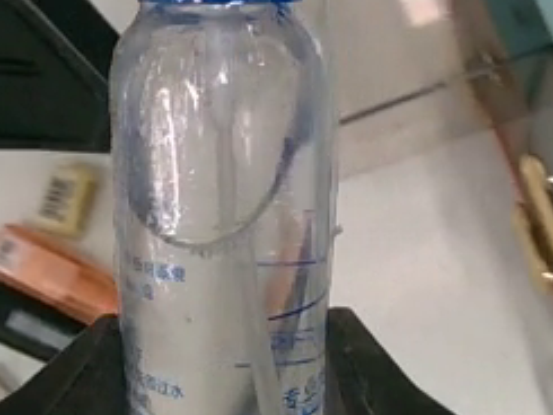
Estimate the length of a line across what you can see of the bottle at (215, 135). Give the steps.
Real span ≈ 3.1 cm
Endpoints: (115, 138), (333, 132)
Apparent span = √((333 - 115)² + (138 - 132)²) = 218 px
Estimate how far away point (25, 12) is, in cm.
24.9
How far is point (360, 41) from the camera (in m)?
0.430
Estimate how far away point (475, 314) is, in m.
0.391
